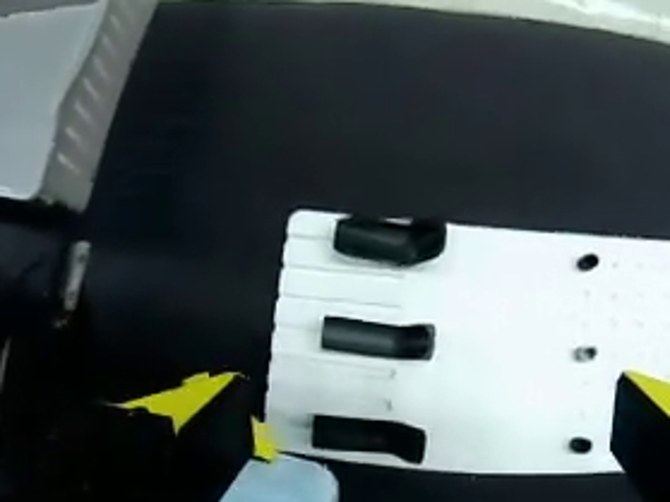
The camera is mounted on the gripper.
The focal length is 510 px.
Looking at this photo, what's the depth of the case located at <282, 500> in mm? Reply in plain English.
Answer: 146 mm from the camera.
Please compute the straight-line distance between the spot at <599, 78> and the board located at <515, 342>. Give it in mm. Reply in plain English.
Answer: It's about 215 mm.
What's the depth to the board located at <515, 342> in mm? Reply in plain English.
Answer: Approximately 298 mm.
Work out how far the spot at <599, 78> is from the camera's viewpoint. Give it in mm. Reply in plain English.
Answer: About 336 mm from the camera.
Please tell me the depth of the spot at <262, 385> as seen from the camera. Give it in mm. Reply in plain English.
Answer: It's 320 mm away.
